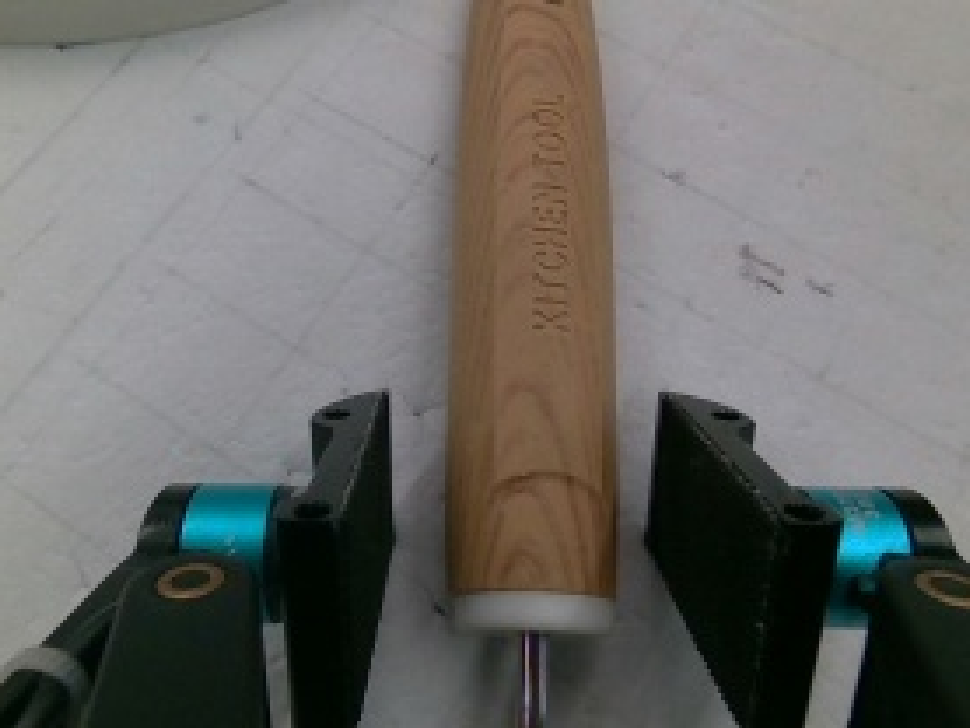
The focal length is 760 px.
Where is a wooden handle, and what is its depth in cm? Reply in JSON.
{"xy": [530, 435], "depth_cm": 9.3}
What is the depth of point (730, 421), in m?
0.087
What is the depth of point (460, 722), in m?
0.102
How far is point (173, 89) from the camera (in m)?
0.129
